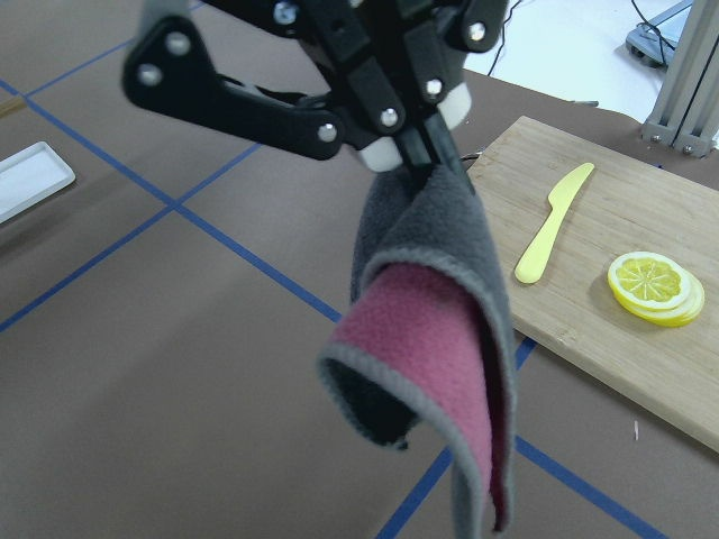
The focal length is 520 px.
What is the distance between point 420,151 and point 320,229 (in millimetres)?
353

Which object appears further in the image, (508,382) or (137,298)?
(137,298)

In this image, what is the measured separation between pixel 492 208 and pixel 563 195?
0.068m

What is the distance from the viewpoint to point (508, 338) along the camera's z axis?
0.139 m

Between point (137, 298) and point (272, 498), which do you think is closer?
point (272, 498)

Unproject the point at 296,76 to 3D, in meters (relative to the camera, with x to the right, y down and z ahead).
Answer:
(-0.091, -0.269, 0.731)

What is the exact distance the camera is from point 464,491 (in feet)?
0.429

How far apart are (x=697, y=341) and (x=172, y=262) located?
473mm

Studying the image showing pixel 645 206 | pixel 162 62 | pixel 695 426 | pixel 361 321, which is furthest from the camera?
pixel 645 206

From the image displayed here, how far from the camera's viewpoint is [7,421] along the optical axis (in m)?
0.434

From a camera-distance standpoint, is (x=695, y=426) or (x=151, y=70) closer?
(x=151, y=70)

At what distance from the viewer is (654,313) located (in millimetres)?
397

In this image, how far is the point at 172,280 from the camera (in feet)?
1.685

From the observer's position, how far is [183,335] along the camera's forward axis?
1.542ft

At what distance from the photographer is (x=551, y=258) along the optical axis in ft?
1.511

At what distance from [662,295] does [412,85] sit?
32.7 centimetres

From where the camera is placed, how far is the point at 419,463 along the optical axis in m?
0.375

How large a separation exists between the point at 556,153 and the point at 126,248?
1.529 ft

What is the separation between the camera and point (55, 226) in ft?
1.921

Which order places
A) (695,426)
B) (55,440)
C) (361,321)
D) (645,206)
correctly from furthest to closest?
(645,206), (55,440), (695,426), (361,321)

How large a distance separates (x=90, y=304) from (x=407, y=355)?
475 millimetres

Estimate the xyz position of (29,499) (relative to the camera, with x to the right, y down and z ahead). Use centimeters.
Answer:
(-25.0, 17.5, 39.0)

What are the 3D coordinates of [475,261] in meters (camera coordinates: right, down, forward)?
(0.031, -0.002, 0.140)
